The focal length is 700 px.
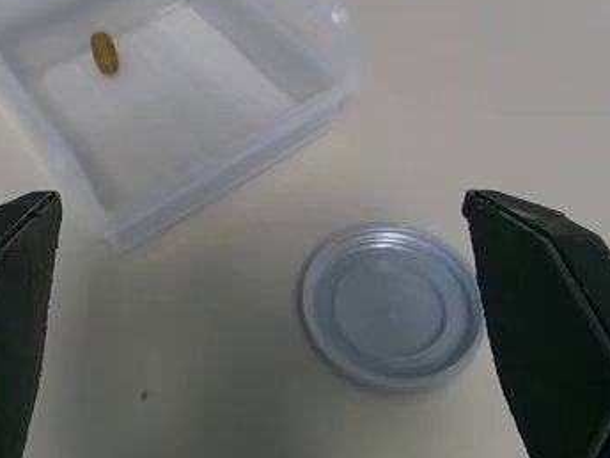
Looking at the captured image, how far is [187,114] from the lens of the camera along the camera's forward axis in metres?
0.246

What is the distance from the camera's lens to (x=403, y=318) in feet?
0.676

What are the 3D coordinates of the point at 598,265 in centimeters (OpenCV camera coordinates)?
(3.8, 0.5, 9.9)

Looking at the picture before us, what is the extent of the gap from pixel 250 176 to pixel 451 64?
92 mm

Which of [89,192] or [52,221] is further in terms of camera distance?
[89,192]

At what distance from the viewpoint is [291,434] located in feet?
0.622

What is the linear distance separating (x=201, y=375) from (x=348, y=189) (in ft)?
0.257

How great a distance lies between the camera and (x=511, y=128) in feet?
0.823

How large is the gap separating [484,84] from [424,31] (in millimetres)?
34

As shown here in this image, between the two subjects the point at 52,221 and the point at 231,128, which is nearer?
the point at 52,221

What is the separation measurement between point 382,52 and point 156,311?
13.3 cm

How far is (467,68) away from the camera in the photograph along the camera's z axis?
267 millimetres

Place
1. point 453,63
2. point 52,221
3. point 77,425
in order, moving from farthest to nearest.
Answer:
point 453,63, point 77,425, point 52,221

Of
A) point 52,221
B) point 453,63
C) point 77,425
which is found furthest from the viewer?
point 453,63

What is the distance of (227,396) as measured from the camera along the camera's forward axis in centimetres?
19.4

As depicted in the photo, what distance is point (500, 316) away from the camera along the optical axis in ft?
0.375

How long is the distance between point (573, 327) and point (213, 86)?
186mm

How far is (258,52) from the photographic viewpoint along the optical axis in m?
0.264

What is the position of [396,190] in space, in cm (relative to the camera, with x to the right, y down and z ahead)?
(2.9, -1.3, 23.5)

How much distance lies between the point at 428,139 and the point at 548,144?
4.0 cm

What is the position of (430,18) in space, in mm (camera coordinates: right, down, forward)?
(49, -84, 282)

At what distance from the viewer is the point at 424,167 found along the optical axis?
240 mm
